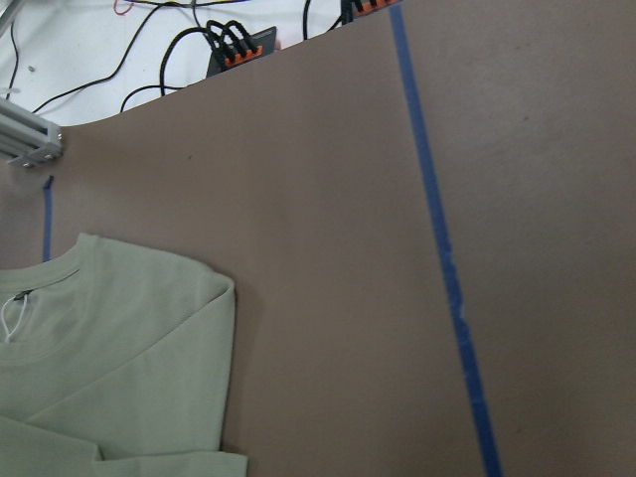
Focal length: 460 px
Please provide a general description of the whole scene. A pale greyish-green garment lies partly in view at the left on a brown surface marked with blue stripes. Black cables and dark connectors with orange parts appear along the top edge against a white background. A metallic piece is visible at the upper left.
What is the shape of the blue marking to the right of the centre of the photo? It is a long, narrow and nearly straight band.
Depth estimate for pixel (445,295), please. Pixel (445,295) sits about 32.6 cm away.
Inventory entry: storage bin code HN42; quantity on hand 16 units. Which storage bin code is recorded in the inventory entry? The recorded storage bin code is HN42.
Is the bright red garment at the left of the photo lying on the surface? The garment is pale greyish green, not red.
Depth reading at the black plug strip near (242,49)? 52.8 cm or so.
Which of these is closer to the viewer: pixel (74,218) or pixel (565,266)? Pixel (565,266).
How far off is pixel (174,228) from whoever took this picture? I'd estimate 43.0 cm.
